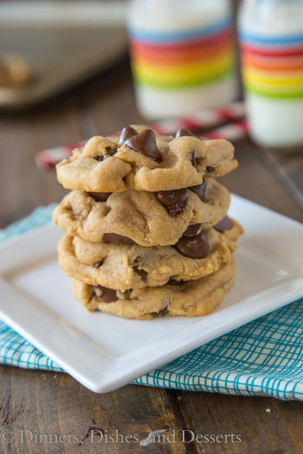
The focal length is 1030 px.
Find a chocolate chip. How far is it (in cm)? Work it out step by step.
Pixel: (145, 144)
Edges: (131, 137), (160, 154)
Size in the image = √((160 − 131)² + (154 − 137)²) = 34 px
True size ≈ 1.3 cm
Distance from the camera = focal length × true size / size in the image = 1030 × 1.3 / 34 = 39.4 cm
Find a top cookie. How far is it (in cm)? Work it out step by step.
Pixel: (145, 162)
Edges: (56, 169), (232, 155)
Size in the image = √((232 − 56)² + (169 − 155)²) = 177 px
True size ≈ 6.8 cm
Distance from the camera = focal length × true size / size in the image = 1030 × 6.8 / 177 = 39.6 cm
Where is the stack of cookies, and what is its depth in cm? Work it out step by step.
Pixel: (148, 223)
Edges: (135, 125), (160, 314)
Size in the image = √((160 − 135)² + (314 − 125)²) = 191 px
True size ≈ 7.6 cm
Distance from the camera = focal length × true size / size in the image = 1030 × 7.6 / 191 = 41.0 cm
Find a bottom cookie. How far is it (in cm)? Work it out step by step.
Pixel: (159, 297)
Edges: (82, 303), (231, 286)
Size in the image = √((231 − 82)² + (303 − 286)²) = 150 px
True size ≈ 6.0 cm
Distance from the camera = focal length × true size / size in the image = 1030 × 6.0 / 150 = 41.2 cm
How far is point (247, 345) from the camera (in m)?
0.402
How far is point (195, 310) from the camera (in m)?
0.411
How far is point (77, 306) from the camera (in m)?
0.430
